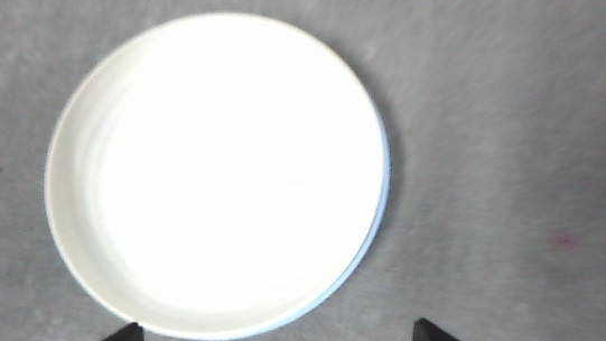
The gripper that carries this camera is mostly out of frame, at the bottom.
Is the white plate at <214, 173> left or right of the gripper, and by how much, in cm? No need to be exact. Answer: 4 centimeters to the left
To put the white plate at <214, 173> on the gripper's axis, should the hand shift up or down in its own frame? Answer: down
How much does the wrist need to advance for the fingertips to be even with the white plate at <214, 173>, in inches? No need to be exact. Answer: 8 inches
